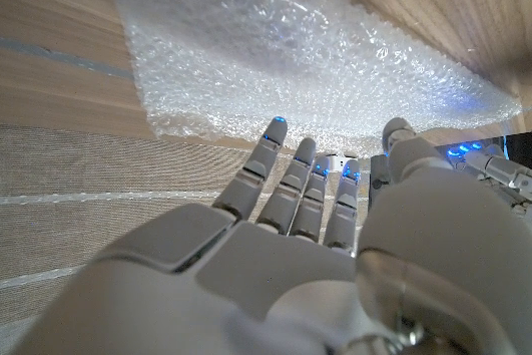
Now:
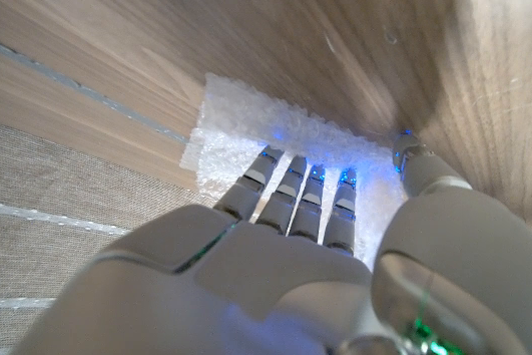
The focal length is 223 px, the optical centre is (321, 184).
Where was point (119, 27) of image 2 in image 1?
out of view
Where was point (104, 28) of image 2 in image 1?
out of view
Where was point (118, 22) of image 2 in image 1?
out of view
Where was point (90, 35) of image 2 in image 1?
out of view
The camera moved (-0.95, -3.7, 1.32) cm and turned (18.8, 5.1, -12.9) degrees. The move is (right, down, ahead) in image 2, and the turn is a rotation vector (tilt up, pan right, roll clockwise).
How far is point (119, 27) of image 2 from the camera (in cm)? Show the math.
In image 1: out of view, so can't triangulate
Depth by eye ~ 9.3 cm
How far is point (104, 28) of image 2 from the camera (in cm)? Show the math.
In image 1: out of view, so can't triangulate
Depth by eye ~ 9.5 cm
